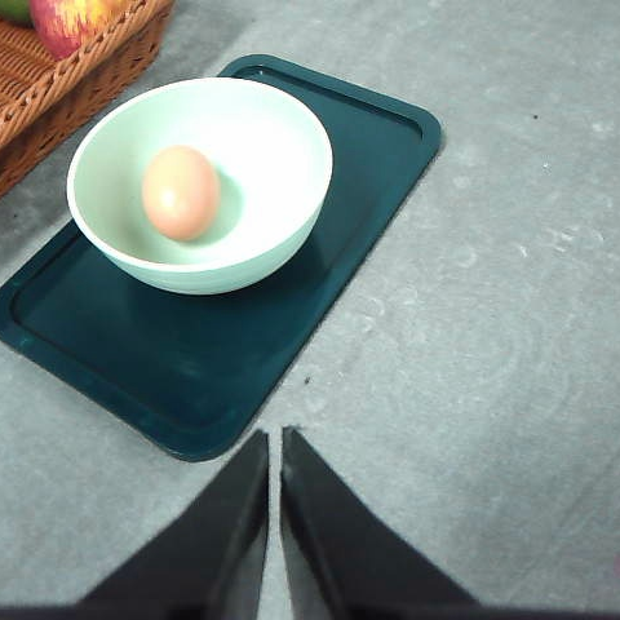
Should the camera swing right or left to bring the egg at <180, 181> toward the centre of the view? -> left
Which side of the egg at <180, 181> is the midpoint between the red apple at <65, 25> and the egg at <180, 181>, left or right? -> left
